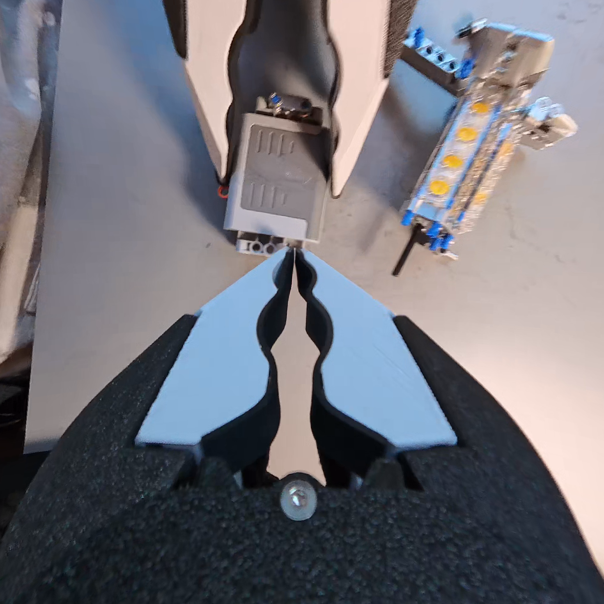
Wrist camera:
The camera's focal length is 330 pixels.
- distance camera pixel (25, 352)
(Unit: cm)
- 25.4 centimeters
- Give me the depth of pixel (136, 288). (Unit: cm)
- 21.4 centimeters
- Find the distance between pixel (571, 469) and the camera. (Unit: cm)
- 25.1 centimeters
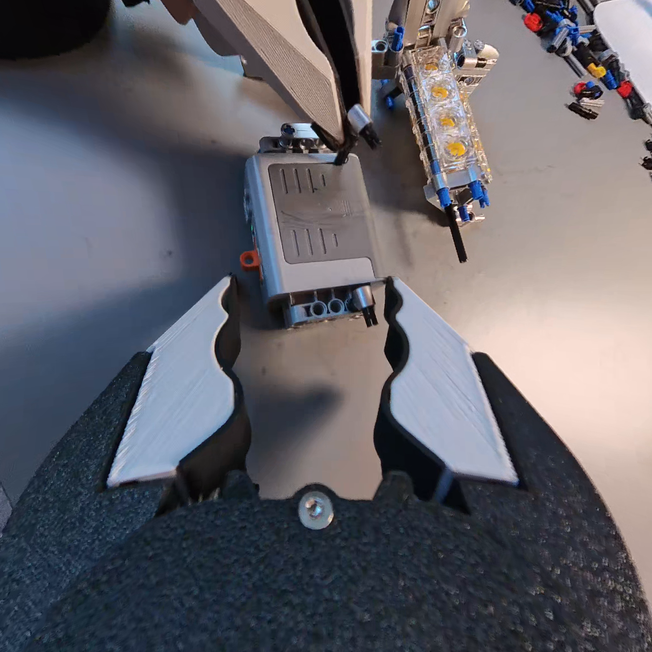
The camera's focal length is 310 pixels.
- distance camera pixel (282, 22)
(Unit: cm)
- 8.7 centimeters
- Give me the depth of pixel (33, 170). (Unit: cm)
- 13.2 centimeters
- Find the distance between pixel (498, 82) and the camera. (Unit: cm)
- 23.0 centimeters
